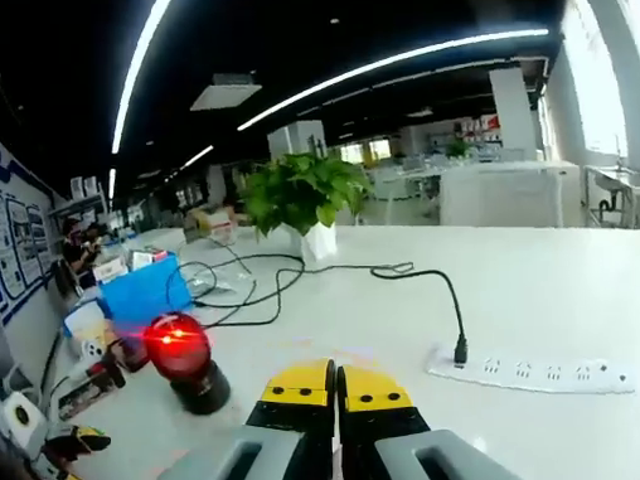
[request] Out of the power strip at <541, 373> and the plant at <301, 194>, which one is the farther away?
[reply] plant
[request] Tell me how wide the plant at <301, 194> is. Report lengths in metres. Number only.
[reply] 0.196
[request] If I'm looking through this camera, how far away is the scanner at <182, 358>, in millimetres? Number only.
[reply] 249
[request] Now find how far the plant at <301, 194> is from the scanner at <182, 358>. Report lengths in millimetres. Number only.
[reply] 488
